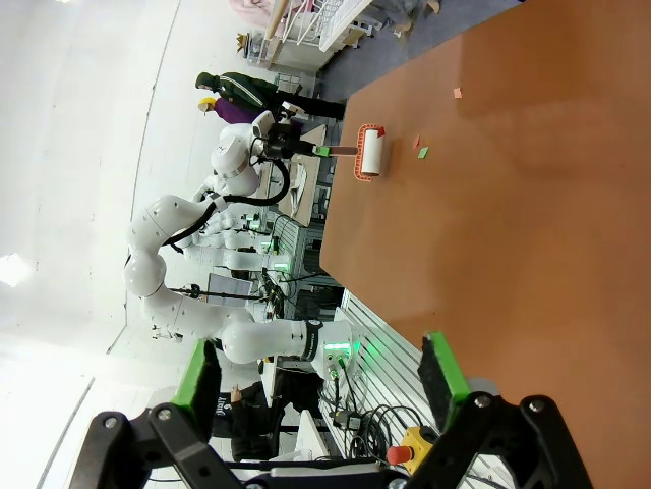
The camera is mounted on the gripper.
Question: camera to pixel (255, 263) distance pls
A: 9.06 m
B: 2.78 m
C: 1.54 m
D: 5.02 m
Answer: B

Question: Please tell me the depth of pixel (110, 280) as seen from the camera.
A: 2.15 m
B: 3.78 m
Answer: B

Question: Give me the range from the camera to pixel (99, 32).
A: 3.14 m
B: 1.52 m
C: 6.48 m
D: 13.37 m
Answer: A

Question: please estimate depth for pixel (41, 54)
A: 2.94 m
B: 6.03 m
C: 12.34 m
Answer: A

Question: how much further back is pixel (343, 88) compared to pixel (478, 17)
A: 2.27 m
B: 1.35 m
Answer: A

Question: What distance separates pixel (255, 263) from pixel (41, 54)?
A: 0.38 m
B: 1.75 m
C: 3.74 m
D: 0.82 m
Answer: C

